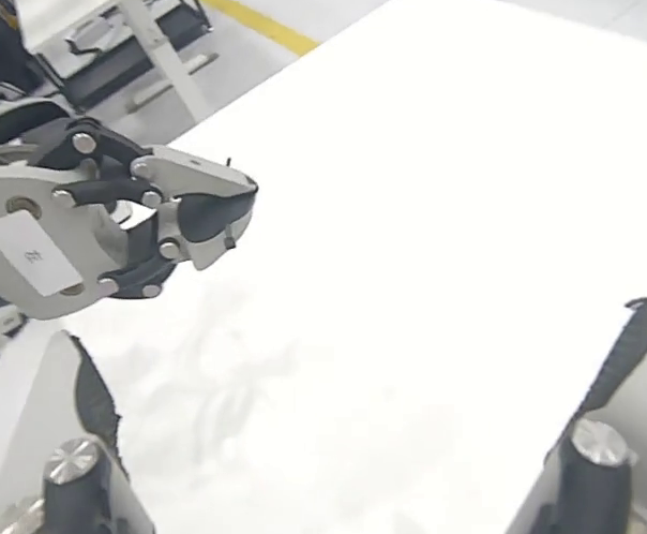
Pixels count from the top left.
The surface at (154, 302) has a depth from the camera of 44.8 centimetres.
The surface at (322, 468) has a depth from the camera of 30.1 centimetres.
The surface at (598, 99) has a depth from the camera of 41.5 centimetres.
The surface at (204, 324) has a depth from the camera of 41.1 centimetres.
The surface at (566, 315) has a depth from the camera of 30.9 centimetres.
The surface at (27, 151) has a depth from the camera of 21.2 centimetres.
